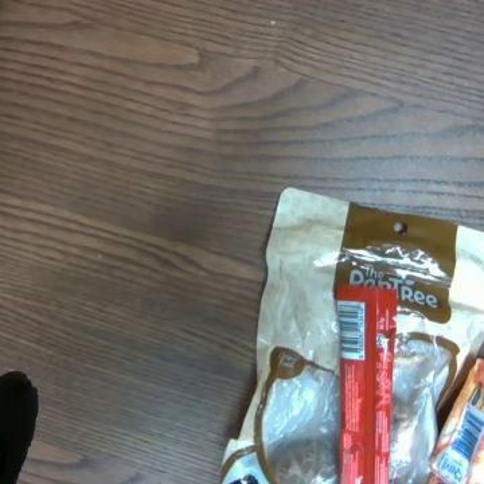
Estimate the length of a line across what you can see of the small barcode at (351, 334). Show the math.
Real size ≈ 3.2 cm
Endpoints: (351, 301), (351, 358)
Apparent size = 358 − 301 = 57 px
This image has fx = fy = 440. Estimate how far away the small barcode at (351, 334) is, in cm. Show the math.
Distance from the camera = focal length × real size ÷ apparent size = 440 × 3.2 ÷ 57 = 24.7 cm
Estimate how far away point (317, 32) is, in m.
0.273
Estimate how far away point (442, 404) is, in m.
0.270
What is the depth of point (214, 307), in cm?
28.9
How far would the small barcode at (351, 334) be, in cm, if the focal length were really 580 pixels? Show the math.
Distance from the camera = focal length × real size ÷ apparent size = 580 × 3.2 ÷ 57 = 32.6 cm
